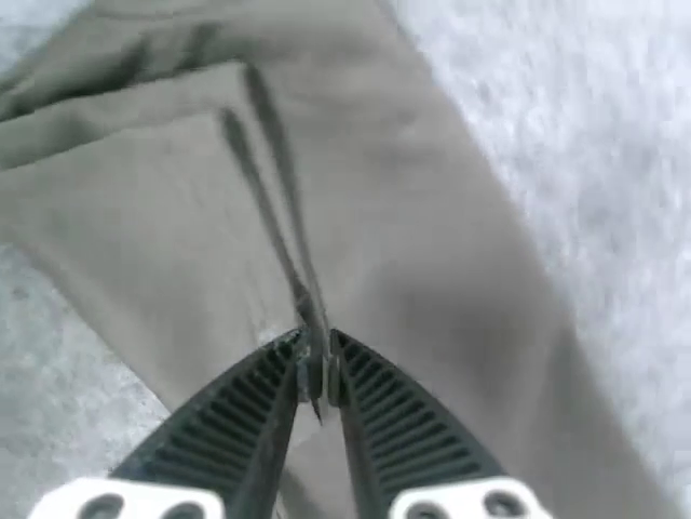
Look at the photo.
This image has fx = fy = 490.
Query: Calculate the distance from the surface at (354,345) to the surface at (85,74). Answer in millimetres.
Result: 113mm.
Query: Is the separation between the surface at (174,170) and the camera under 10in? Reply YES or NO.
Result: YES.
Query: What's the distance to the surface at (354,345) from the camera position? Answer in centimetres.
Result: 12.3cm.
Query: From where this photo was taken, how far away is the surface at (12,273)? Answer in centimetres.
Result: 16.6cm.
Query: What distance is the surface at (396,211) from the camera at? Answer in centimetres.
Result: 17.2cm.
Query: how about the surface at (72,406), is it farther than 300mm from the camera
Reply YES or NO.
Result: NO.
